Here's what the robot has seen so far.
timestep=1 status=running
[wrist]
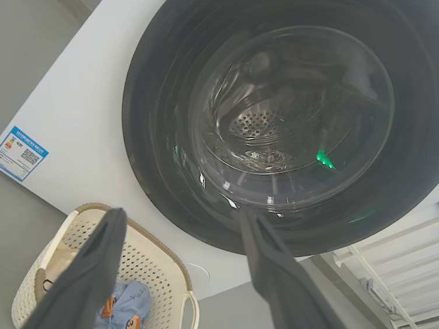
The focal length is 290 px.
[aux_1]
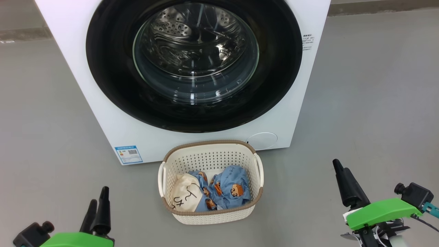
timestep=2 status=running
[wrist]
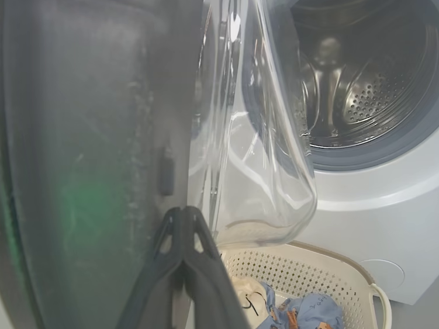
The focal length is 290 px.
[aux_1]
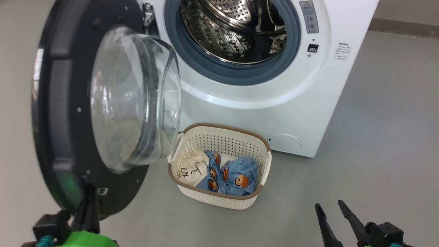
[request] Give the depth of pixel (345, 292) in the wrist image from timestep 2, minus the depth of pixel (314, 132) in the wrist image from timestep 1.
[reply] 81 mm
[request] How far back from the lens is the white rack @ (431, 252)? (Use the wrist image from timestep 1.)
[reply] approximately 1590 mm
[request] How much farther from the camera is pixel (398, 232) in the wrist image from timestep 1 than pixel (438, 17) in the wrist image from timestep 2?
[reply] 1195 mm
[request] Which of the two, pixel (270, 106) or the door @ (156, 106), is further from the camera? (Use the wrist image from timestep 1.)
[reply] pixel (270, 106)
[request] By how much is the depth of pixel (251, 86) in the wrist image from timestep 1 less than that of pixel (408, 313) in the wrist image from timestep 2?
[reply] 192 mm
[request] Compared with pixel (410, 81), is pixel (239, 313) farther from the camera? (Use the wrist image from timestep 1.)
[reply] yes
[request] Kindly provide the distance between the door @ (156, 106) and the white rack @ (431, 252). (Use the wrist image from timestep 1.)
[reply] approximately 1776 mm
